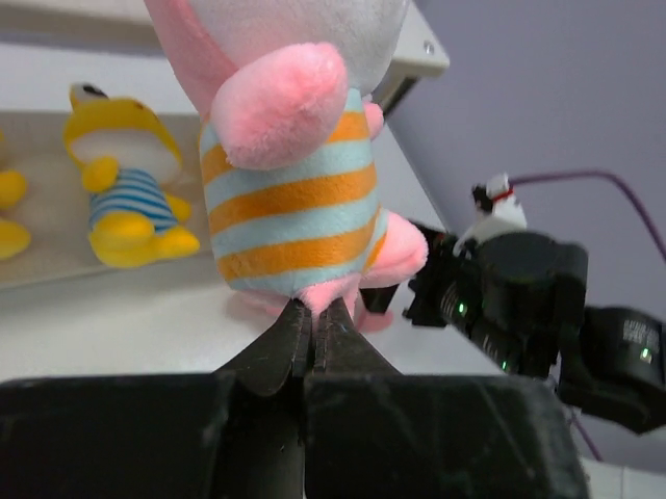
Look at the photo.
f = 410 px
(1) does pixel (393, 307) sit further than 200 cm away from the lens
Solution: no
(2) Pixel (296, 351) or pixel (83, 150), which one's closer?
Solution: pixel (296, 351)
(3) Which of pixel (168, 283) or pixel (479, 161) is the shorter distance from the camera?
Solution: pixel (168, 283)
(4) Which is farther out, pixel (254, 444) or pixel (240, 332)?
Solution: pixel (240, 332)
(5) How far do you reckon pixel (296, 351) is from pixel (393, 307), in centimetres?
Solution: 58.5 cm
